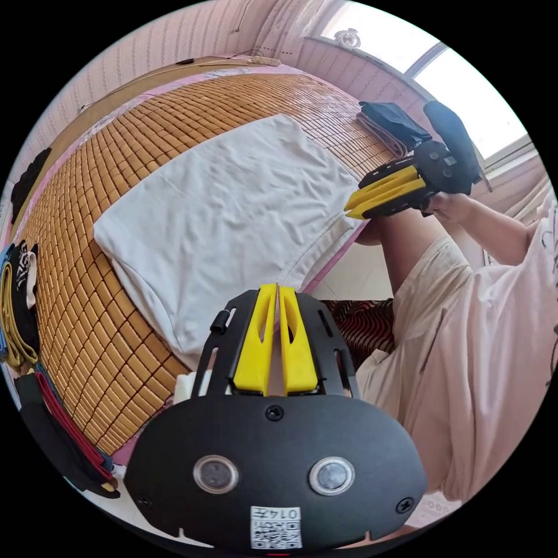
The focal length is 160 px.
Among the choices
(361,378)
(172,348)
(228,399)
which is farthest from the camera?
(361,378)

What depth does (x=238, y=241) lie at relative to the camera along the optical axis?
221 mm

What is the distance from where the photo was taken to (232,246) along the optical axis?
21.7cm

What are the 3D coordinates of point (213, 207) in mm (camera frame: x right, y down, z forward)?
(-103, -117, 218)

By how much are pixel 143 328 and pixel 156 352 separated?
0.124 ft

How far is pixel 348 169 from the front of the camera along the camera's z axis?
313 mm

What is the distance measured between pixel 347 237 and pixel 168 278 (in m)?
0.305

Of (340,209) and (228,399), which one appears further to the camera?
(340,209)

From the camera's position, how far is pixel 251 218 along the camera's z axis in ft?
0.753

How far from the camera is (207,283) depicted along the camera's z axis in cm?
20.1

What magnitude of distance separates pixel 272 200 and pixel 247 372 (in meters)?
0.250

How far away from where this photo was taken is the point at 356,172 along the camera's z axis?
328 millimetres

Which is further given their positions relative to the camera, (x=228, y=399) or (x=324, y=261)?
(x=324, y=261)

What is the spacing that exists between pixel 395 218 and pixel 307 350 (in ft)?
1.456

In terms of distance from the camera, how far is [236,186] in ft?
0.755

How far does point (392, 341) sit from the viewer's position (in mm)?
290

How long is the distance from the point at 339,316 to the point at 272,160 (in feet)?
1.392

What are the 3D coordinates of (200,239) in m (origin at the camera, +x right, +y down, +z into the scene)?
(-0.114, -0.065, 0.209)

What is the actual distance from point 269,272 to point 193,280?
10.3 centimetres

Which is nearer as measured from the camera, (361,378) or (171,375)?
(171,375)

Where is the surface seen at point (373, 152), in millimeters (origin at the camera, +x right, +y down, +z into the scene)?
(304, -441, 383)

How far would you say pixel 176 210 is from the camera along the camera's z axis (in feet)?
0.667

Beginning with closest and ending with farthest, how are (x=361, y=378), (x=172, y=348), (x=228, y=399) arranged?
(x=228, y=399)
(x=172, y=348)
(x=361, y=378)
